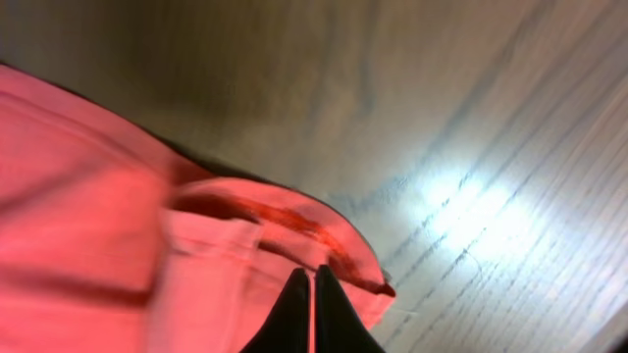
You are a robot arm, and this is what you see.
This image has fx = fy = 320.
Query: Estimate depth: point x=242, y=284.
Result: Around 180 millimetres
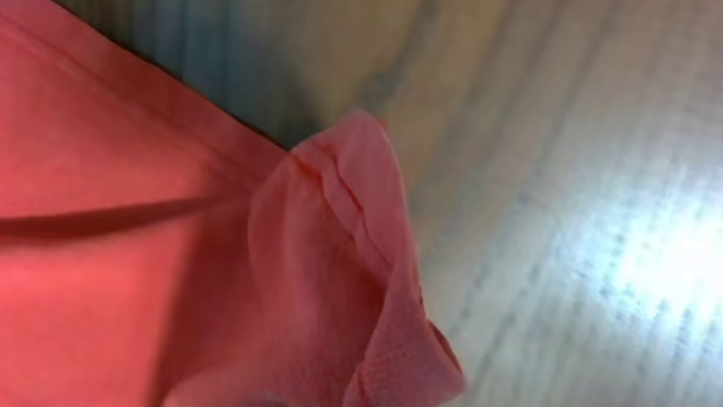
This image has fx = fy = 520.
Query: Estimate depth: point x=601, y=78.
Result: Around 158 millimetres
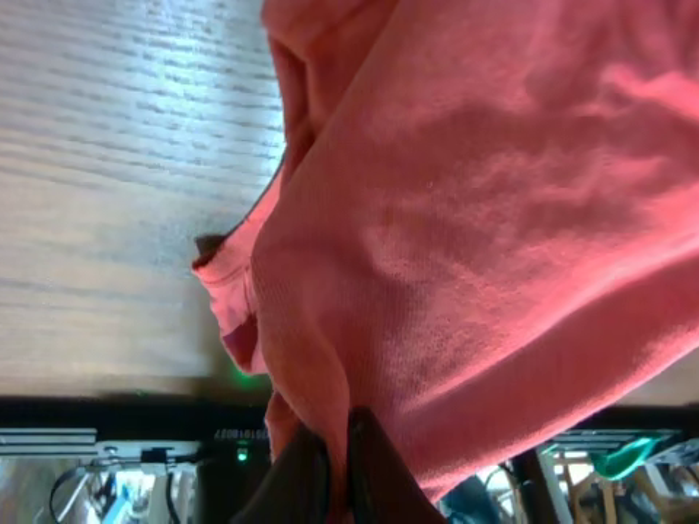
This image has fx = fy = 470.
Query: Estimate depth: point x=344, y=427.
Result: Around 84 millimetres
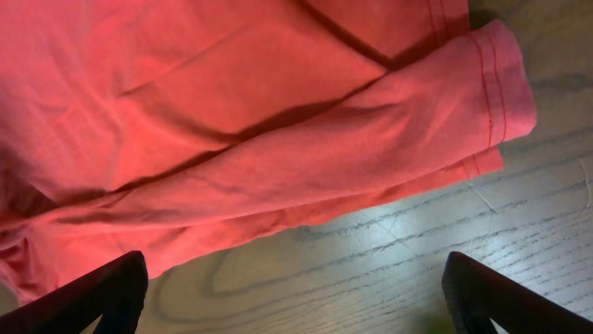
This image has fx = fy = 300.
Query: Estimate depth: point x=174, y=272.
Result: Around 323 millimetres
